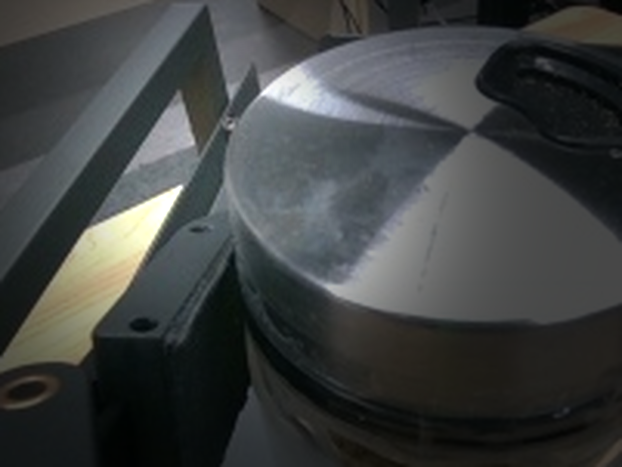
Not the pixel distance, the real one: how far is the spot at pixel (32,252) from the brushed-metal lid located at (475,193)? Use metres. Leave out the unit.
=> 0.13
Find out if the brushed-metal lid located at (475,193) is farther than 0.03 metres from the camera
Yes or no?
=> yes
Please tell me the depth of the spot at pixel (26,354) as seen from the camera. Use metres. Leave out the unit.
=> 0.33
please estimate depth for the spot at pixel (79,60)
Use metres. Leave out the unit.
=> 1.90
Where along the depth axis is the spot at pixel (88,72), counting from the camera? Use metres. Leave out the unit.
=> 1.85
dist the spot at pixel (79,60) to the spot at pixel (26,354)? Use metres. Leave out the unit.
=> 1.73
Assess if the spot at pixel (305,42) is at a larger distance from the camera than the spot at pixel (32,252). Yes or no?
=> yes
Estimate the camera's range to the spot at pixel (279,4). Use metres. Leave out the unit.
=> 1.94
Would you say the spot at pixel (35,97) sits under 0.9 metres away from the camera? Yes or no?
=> no
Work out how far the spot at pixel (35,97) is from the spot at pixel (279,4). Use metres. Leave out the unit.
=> 0.70
